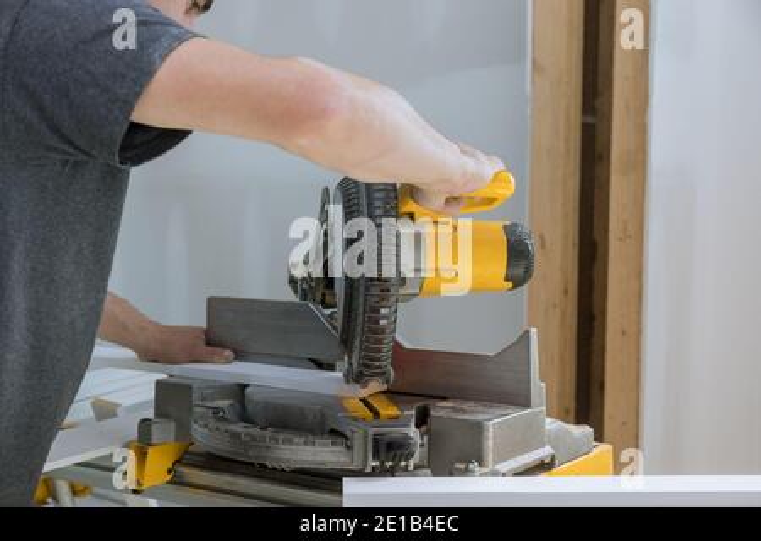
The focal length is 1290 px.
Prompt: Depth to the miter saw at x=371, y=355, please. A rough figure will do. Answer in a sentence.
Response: Measured from the camera, the miter saw at x=371, y=355 is 2.0 m away.

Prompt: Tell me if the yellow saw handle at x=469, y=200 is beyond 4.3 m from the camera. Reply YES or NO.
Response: NO

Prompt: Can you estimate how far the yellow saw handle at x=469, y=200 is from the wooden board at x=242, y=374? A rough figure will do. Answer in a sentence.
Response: The wooden board at x=242, y=374 and the yellow saw handle at x=469, y=200 sit about 0.5 m from each other.

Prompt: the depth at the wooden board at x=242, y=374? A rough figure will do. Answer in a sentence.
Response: The wooden board at x=242, y=374 has a depth from the camera of 2.1 m.

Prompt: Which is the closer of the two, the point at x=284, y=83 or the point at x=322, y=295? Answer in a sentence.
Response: Of the two, the point at x=284, y=83 and the point at x=322, y=295, the one nearest the camera is the point at x=284, y=83.

